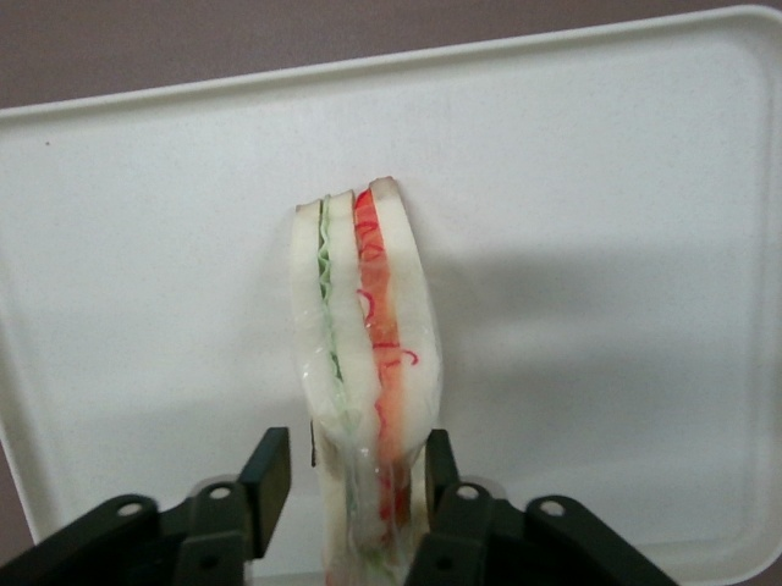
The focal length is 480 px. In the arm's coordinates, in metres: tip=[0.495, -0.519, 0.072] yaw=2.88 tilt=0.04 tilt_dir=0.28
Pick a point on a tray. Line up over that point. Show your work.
Tray: at (588, 173)
Spot straight below the gripper: (359, 451)
Gap right in the image ≈ 0.097 m
Gap up in the image ≈ 0.096 m
Image right, in the arm's axes = (cos(yaw), sin(yaw)) = (cos(2.88), sin(2.88)) = (-0.966, 0.259)
Image up, in the arm's axes = (-sin(yaw), cos(yaw)) = (-0.259, -0.966)
Move = gap right · image right + gap up · image up = 0.097 · (-0.966, 0.259) + 0.096 · (-0.259, -0.966) = (-0.119, -0.068) m
Target = tip + move = (0.495, -0.519) + (-0.119, -0.068) = (0.376, -0.587) m
Distance to move = √((-0.119)² + (-0.068)²) = 0.137 m
Lined up before moving (within 0.02 m)? 0.137 ≥ 0.02, so no
